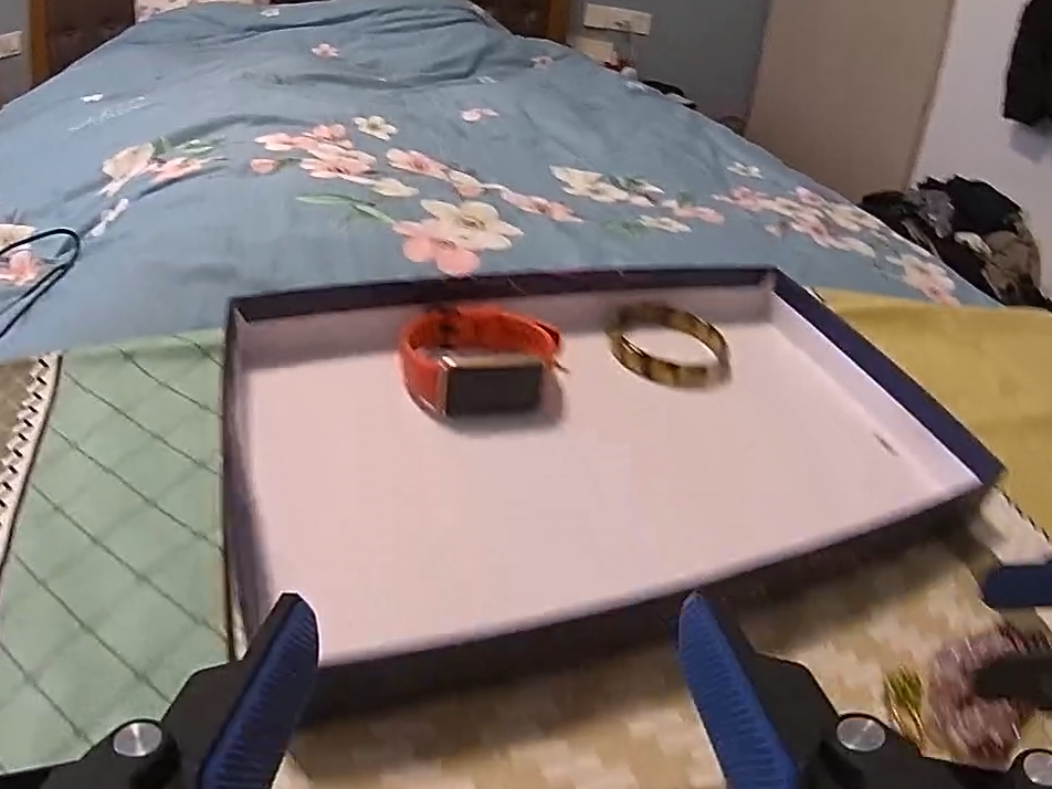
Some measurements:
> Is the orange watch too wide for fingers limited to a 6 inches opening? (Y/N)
N
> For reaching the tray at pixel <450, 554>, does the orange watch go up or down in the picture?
Down
